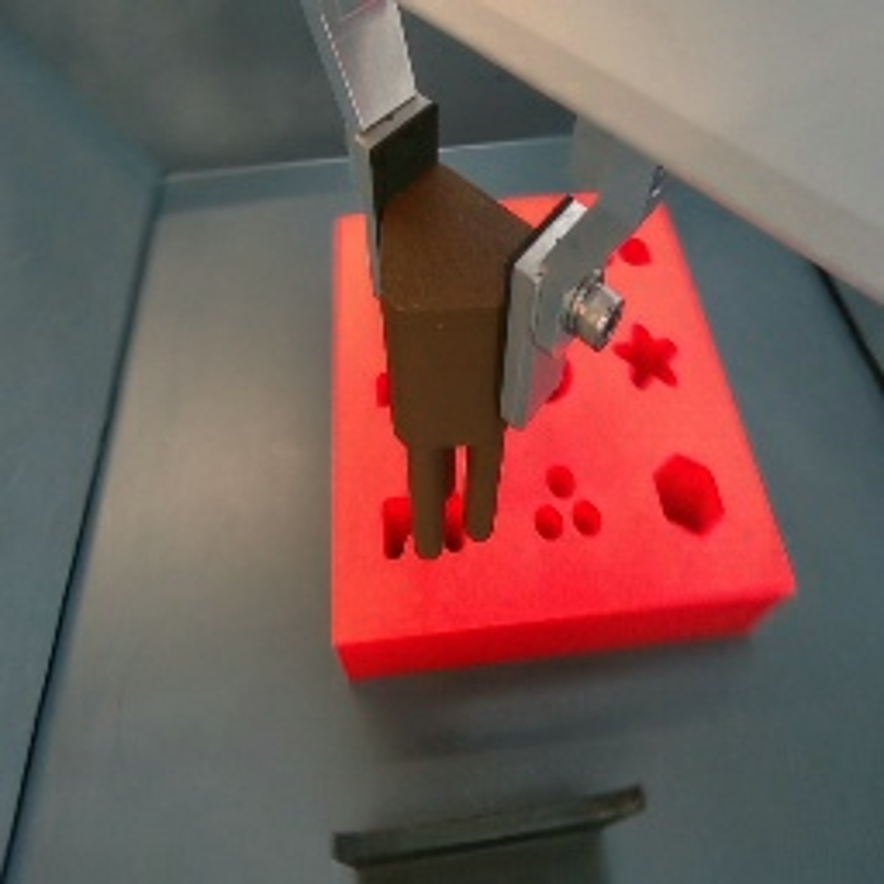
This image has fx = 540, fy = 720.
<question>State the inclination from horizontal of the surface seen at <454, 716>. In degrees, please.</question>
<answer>0</answer>
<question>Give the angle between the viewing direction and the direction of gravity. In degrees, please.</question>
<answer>33</answer>
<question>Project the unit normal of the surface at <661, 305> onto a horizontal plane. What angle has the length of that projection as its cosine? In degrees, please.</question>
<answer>90</answer>
